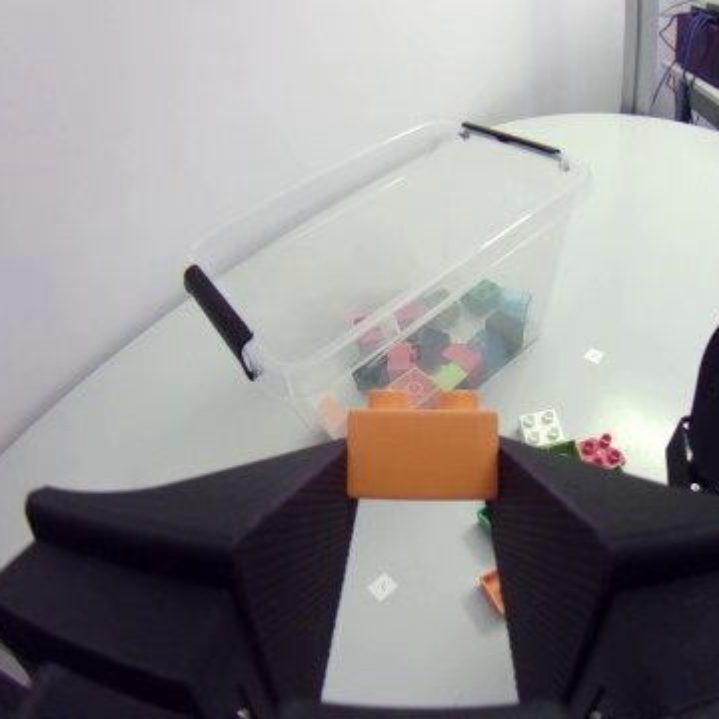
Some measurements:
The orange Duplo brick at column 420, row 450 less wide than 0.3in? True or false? false
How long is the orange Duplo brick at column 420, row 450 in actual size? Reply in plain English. The true length of the orange Duplo brick at column 420, row 450, not its pixel size, is 1.2in.
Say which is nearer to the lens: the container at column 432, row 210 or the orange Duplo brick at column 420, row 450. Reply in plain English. The nearer to the camera, of the container at column 432, row 210 and the orange Duplo brick at column 420, row 450, is the orange Duplo brick.
